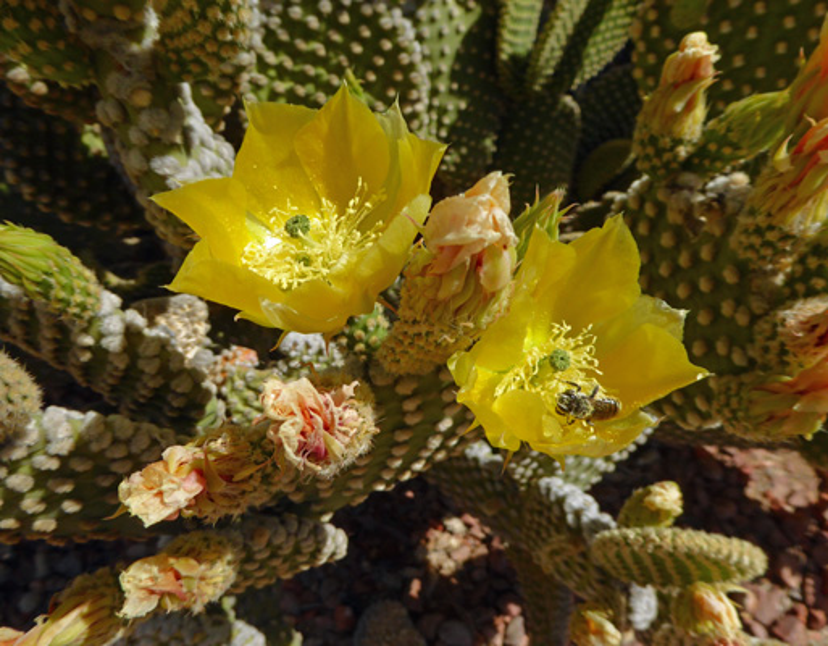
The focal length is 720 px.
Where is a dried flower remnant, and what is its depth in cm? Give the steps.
Location: (202, 478)
Edge pixels: (123, 504), (271, 454)
Size in the image = √((271 − 123)² + (504 − 454)²) = 156 px
Physical size ≈ 3.4 cm
Distance = focal length × physical size ÷ size in the image = 720 × 3.4 ÷ 156 = 15.7 cm
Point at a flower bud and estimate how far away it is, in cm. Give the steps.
Location: (454, 278)
Edge pixels: (409, 372), (504, 176)
Size in the image = √((504 − 409)² + (372 − 176)²) = 218 px
Physical size ≈ 4.1 cm
Distance = focal length × physical size ÷ size in the image = 720 × 4.1 ÷ 218 = 13.5 cm
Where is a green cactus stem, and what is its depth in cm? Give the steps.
Location: (677, 556)
Edge pixels: (591, 551), (767, 562)
Size in the image = √((767 − 591)² + (562 − 551)²) = 176 px
Physical size ≈ 5.1 cm
Distance = focal length × physical size ÷ size in the image = 720 × 5.1 ÷ 176 = 20.9 cm
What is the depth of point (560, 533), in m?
0.26
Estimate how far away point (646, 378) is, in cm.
16.0
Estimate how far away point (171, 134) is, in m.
0.20
